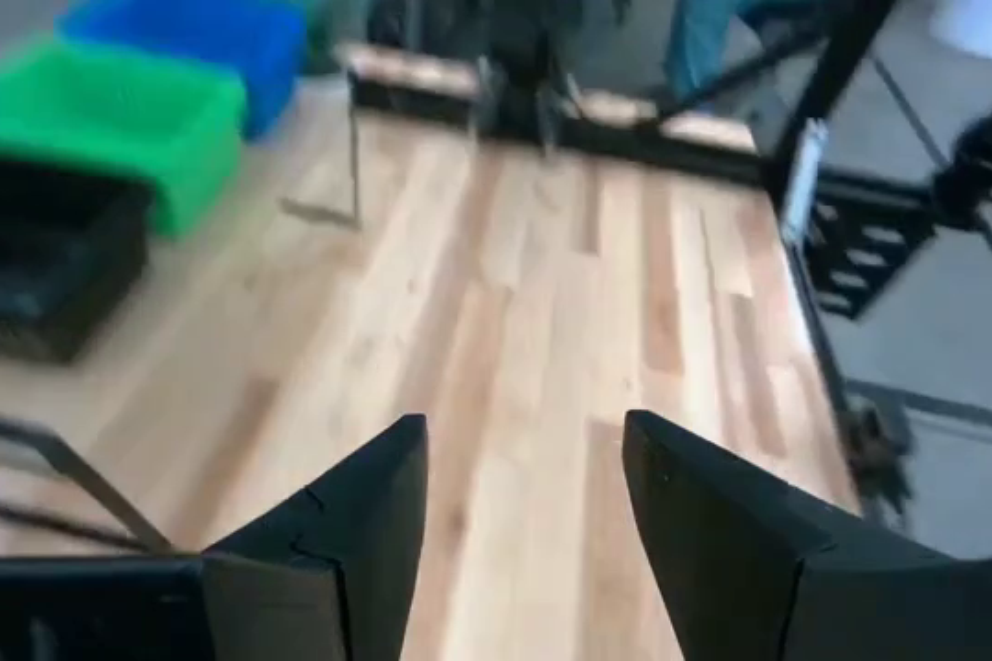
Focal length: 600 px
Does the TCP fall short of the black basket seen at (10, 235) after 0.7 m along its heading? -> No.
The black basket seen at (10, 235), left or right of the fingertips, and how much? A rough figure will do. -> 0.30 m left.
